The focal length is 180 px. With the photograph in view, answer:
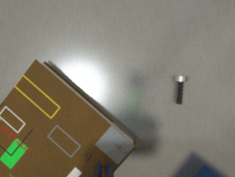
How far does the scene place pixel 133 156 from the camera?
0.598 ft

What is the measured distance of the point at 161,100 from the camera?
17.8 cm

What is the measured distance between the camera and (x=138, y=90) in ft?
0.588

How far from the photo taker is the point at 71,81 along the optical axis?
0.185 m

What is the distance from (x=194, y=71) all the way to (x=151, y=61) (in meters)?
0.040

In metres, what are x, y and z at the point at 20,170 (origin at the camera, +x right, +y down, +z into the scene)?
(-0.093, 0.079, 0.175)

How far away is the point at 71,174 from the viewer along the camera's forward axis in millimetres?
170

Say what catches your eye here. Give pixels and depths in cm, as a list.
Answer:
- bolt (180, 87): 16.8 cm
- book (46, 137): 17.1 cm

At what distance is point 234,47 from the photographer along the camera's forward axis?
169mm

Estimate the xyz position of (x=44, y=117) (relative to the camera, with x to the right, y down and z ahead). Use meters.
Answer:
(-0.068, 0.026, 0.171)

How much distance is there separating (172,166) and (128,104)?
74 millimetres

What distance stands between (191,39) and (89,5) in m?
0.102

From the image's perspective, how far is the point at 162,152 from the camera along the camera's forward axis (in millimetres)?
179

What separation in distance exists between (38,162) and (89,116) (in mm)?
67

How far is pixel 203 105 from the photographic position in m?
0.174
